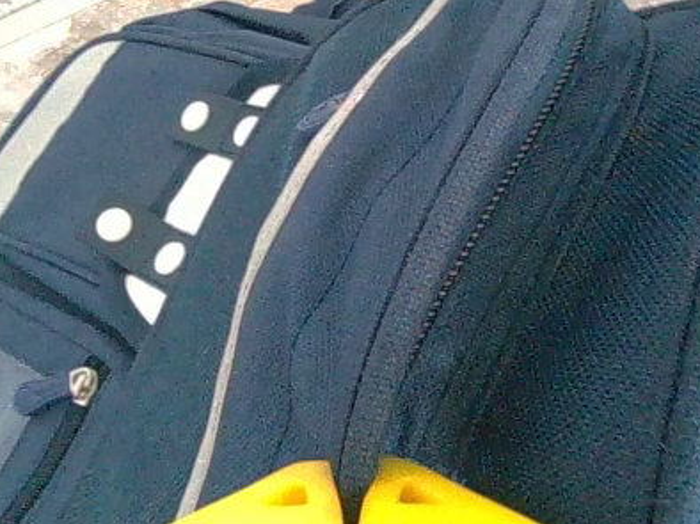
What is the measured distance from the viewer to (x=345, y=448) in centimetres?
8.4

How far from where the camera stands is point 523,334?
0.109 m

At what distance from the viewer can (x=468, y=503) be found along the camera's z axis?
77mm

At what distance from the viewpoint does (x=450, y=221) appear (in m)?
0.092

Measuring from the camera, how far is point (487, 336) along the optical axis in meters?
0.105

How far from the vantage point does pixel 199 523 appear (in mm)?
73

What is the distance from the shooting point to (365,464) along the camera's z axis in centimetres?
8.3

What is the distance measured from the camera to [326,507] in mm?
76

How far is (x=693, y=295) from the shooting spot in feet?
0.314
